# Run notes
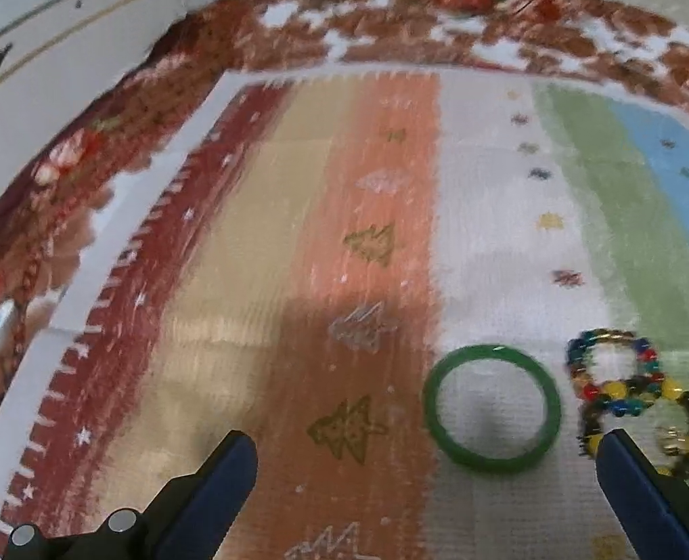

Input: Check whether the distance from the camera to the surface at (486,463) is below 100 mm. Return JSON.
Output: {"value": false}
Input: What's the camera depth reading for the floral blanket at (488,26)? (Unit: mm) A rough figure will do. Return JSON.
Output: {"value_mm": 618}
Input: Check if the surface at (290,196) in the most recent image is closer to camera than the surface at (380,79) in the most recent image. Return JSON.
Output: {"value": true}
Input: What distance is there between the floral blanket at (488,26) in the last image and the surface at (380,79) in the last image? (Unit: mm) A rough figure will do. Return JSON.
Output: {"value_mm": 310}
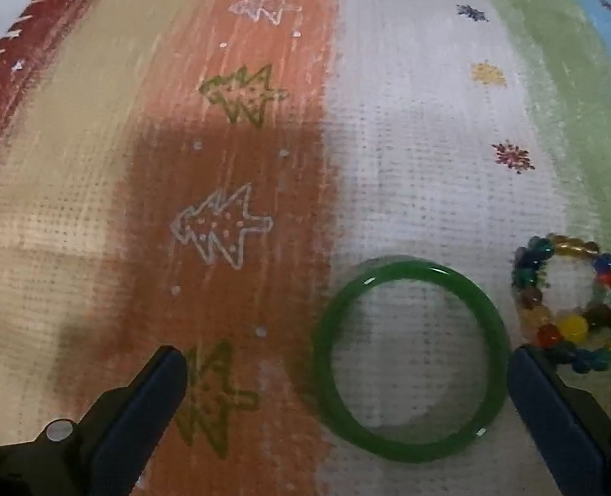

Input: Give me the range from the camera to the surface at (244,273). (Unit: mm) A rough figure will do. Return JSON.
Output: {"value_mm": 147}
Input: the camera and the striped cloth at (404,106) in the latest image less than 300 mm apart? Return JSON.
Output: {"value": true}
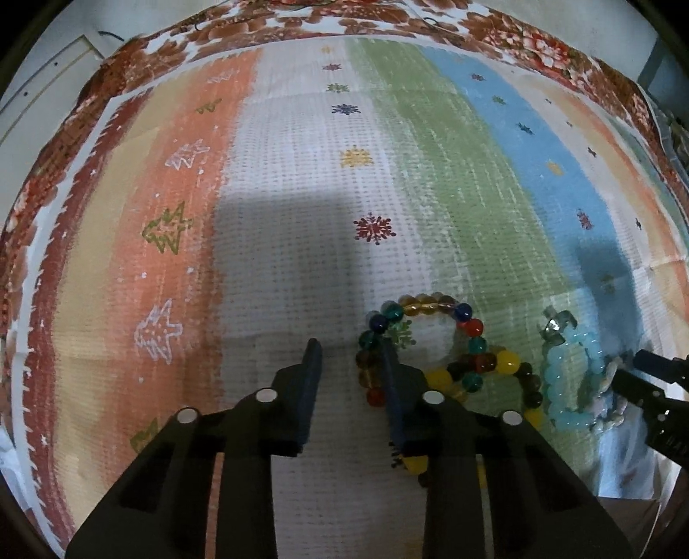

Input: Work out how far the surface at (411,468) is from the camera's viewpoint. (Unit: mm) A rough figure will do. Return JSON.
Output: {"value_mm": 96}
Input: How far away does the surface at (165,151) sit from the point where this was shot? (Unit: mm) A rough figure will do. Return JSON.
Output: {"value_mm": 174}
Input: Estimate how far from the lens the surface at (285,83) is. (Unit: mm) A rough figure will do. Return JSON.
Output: {"value_mm": 210}
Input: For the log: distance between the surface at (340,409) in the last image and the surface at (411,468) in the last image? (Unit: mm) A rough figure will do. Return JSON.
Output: {"value_mm": 44}
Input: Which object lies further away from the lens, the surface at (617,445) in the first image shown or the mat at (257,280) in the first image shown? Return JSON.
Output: {"value": "mat at (257,280) in the first image shown"}
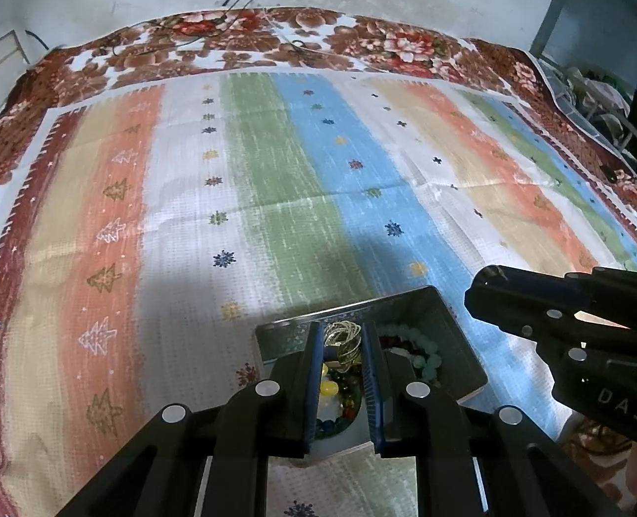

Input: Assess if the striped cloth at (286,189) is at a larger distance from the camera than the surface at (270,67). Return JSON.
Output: {"value": false}
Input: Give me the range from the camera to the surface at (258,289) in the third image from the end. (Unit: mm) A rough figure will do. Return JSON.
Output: {"value_mm": 145}
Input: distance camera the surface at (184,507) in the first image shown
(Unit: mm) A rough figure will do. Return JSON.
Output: {"value_mm": 74}
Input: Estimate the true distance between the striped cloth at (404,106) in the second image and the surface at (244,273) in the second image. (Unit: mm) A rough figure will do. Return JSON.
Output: {"value_mm": 110}
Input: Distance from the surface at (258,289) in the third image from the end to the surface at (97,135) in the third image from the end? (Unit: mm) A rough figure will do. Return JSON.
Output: {"value_mm": 113}
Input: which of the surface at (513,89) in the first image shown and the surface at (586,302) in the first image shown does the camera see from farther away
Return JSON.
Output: {"value": "surface at (513,89) in the first image shown"}
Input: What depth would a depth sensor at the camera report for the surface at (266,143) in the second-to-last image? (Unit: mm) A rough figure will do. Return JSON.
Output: {"value_mm": 171}
